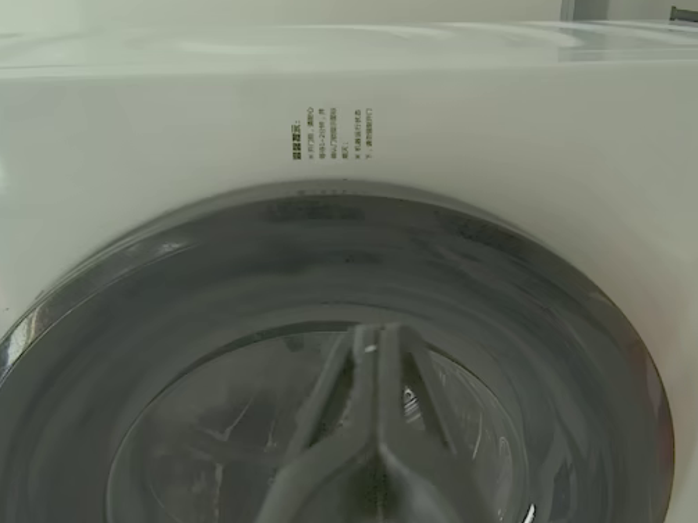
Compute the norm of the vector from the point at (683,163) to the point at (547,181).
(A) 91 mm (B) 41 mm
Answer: A
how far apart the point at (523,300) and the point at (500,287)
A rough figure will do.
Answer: 18 mm
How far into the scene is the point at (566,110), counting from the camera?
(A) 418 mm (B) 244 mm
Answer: A
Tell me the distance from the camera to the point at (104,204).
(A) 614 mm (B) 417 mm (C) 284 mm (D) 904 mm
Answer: B
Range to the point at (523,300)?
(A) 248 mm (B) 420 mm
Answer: B
